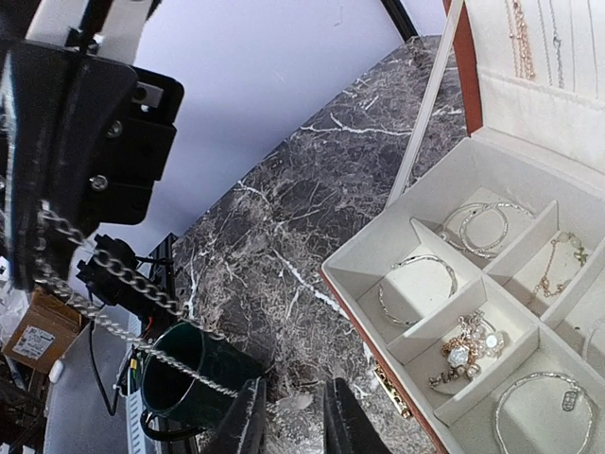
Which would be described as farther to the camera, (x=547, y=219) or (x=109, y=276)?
(x=109, y=276)

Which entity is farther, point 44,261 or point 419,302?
point 419,302

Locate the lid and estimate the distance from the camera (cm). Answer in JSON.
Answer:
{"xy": [538, 38], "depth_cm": 14.1}

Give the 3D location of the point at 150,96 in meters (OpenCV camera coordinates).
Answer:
(-0.062, -0.057, 0.124)

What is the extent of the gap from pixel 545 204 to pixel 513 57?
111 millimetres

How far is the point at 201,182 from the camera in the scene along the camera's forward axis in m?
0.649

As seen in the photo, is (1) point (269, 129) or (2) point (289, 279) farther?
(1) point (269, 129)

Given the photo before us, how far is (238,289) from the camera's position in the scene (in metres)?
0.398

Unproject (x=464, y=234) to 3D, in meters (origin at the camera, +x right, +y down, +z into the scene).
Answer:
(0.145, 0.006, 0.248)

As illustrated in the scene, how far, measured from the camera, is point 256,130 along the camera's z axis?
2.113 feet

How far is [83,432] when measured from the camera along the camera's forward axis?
390mm

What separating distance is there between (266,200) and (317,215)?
134 millimetres

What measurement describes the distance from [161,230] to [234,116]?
0.940 ft

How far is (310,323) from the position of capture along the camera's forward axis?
0.978 feet

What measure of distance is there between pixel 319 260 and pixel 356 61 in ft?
1.715

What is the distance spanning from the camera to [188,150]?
61.3 centimetres

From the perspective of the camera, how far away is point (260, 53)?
0.579 m

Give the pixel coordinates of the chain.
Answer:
[124, 274]

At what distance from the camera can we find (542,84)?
0.158 metres
